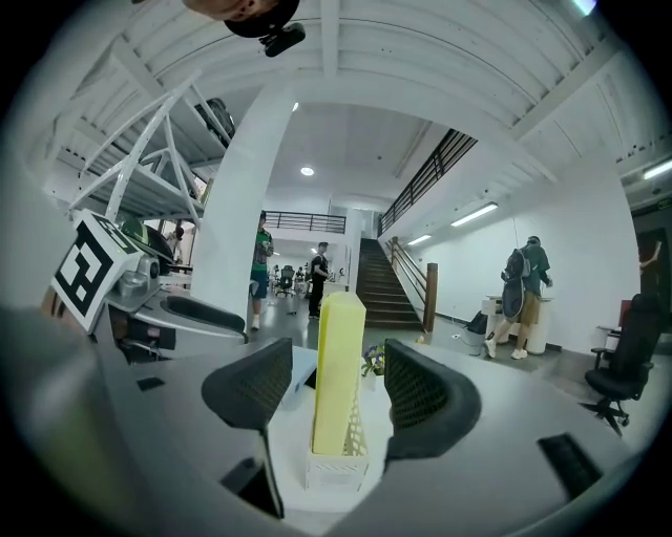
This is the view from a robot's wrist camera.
Question: Need the farther of the point at (474, 191) and the point at (286, 137) from the camera.
Answer: The point at (286, 137), by depth.

Question: Let me know the depth of the point at (357, 238).
Answer: It's 2.74 meters away.

Question: For this image, determine the depth of the point at (196, 218).
Answer: Roughly 0.65 meters from the viewpoint.

Question: If you measured from the camera, would the point at (308, 230) or the point at (421, 143) be closer?
Answer: The point at (421, 143), it seems.

Question: please estimate depth for the point at (449, 173)
Answer: Looks like 2.17 meters.

Question: How far off is the point at (357, 238) from the point at (474, 191)?
Answer: Somewhere around 2.28 meters.

Question: distance the point at (196, 218) and the point at (421, 143)
Answer: My estimate is 6.71 meters.

